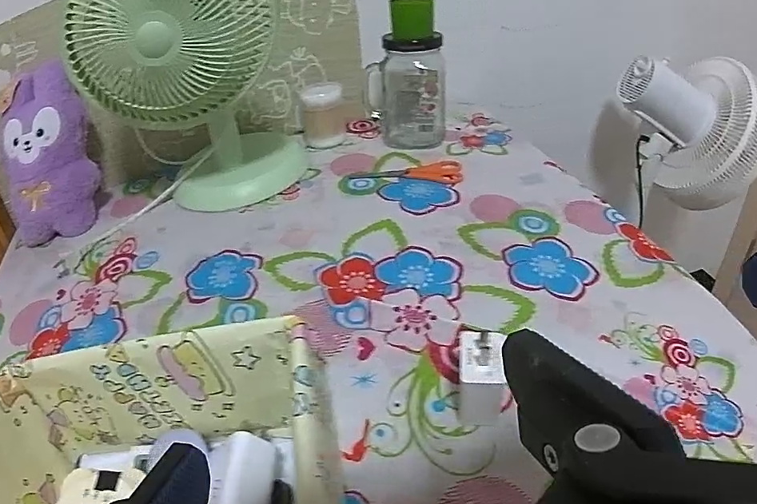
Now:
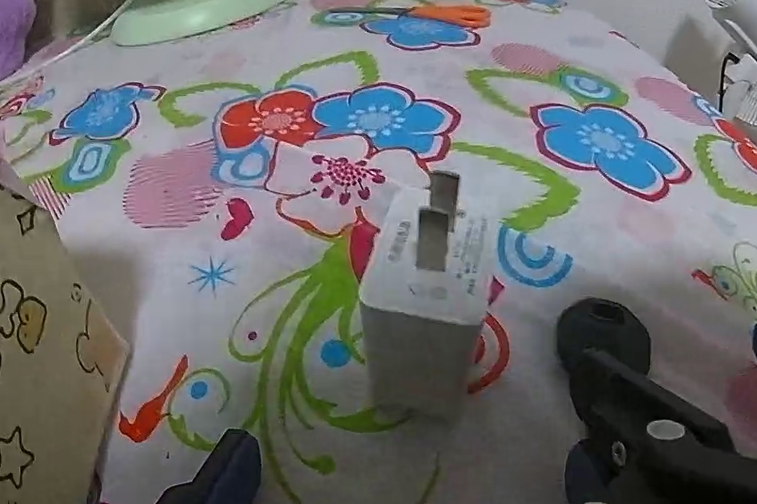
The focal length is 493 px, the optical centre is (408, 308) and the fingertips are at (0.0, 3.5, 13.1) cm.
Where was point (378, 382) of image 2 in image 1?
[465, 415]
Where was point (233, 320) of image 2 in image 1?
[385, 399]
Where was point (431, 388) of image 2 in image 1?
[486, 413]
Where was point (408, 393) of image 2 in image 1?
[477, 417]
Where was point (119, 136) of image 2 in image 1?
[248, 296]
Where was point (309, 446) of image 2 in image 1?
[440, 446]
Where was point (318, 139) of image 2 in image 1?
[388, 294]
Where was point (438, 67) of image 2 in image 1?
[440, 228]
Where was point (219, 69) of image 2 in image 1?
[295, 240]
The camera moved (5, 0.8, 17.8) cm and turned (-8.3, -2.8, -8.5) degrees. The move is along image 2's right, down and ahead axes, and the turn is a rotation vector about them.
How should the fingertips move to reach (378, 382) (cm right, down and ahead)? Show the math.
In image 1: (465, 415)
Lens distortion: small
Without the rotation = (465, 415) rotated by (8.3, 2.8, 8.5) degrees = (477, 352)
Disparity in x = 477 - 378 = 99 px
Pixels from centre = 477 - 408 = 69 px
Depth = (focal length · move right - pixels from centre · move ahead) / disparity = (493 · 5 - 69 · 17.8) / 99 = (2465 - 1228.2) / 99 = 1236.8 / 99 = 12.5 cm
Right of the camera = (x - centre x) · depth / focal length = (378 - 408) · 12.5 / 493 = -0.8 cm
Down from the camera = (y - centre y) · depth / focal length = (382 - 308) · 12.5 / 493 = 1.9 cm
Offset = (right, down, depth) - fingertips = (-0.8, 1.9, 12.5) - (0.0, 3.5, 13.1) = (-0.8, -1.6, -0.6) cm
Between the fingers? maybe
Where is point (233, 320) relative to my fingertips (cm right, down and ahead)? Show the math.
In image 1: (385, 399)
Lens distortion: small
Without the rotation = (385, 399) rotated by (8.3, 2.8, 8.5) degrees = (402, 324)
Disparity in x = 402 - 233 = 169 px
Pixels from centre = 402 - 408 = -6 px
Depth = (focal length · move right - pixels from centre · move ahead) / disparity = (493 · 5 - (-6) · 17.8) / 169 = (2465 - (-106.8)) / 169 = 2571.8 / 169 = 15.2 cm
Right of the camera ≈ -5.6 cm
Down from the camera ≈ 0.4 cm
Offset = (right, down, depth) - fingertips = (-5.6, 0.4, 15.2) - (0.0, 3.5, 13.1) = (-5.6, -3.1, 2.1) cm
Between the fingers? no
